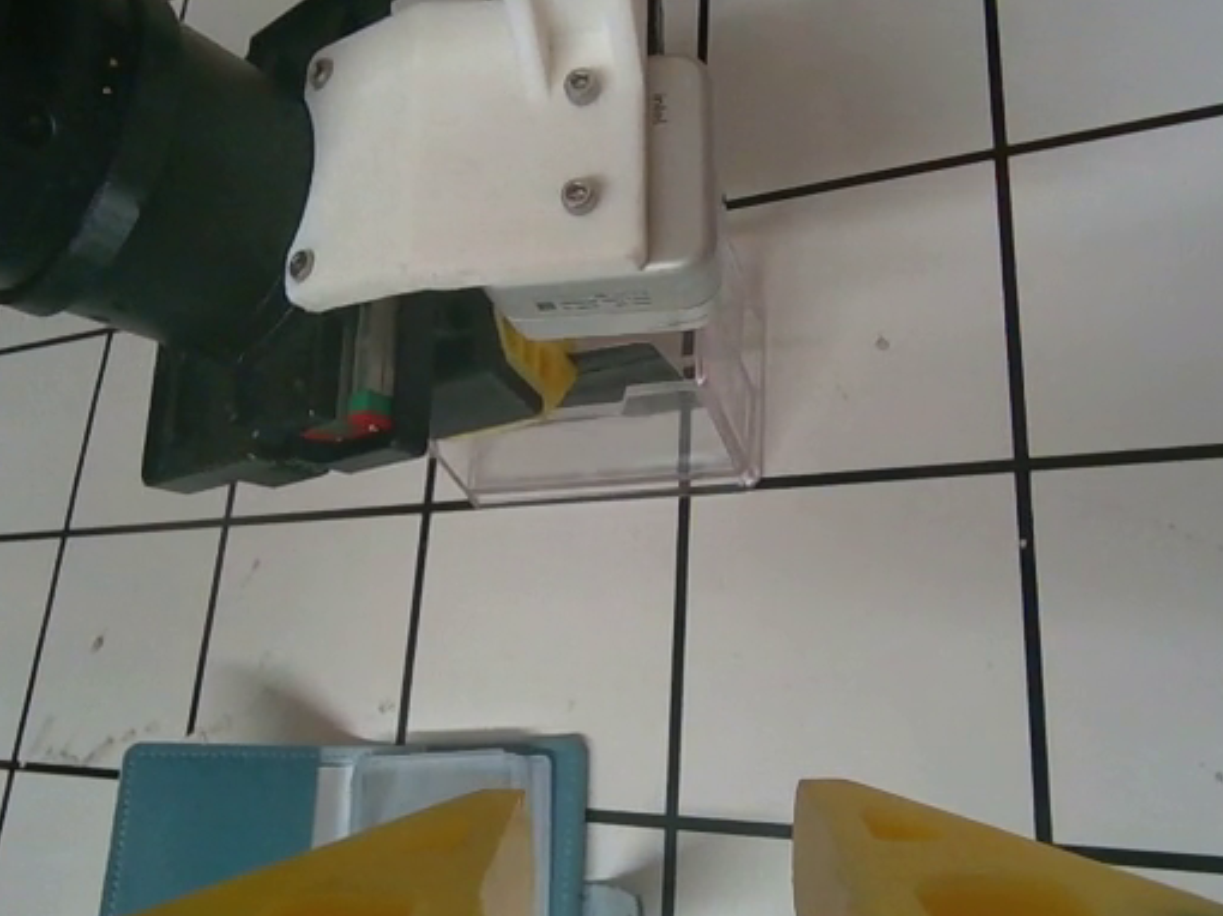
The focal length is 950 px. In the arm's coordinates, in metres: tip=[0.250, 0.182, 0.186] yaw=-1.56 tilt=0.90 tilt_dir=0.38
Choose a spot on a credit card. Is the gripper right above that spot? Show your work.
Credit card: pixel (430, 778)
Going straight down, the gripper lands at: (942, 836)
Offset right in the picture ≈ -0.149 m
Offset up in the picture ≈ 0.019 m
Picture right, in the arm's axes = (cos(yaw), sin(yaw)) = (cos(-1.56), sin(-1.56)) = (0.011, -1.000)
Picture up, in the arm's axes = (-sin(yaw), cos(yaw)) = (1.000, 0.011)
Move = offset right × picture right + offset up × picture up = -0.149 × (0.011, -1.000) + 0.019 × (1.000, 0.011) = (0.017, 0.149) m
Goal = tip + move = (0.250, 0.182) + (0.017, 0.149) = (0.267, 0.331) m
Length of the move = √(0.017² + 0.149²) = 0.150 m
Lined up (within 0.02 m)? 0.150 ≥ 0.02, so no
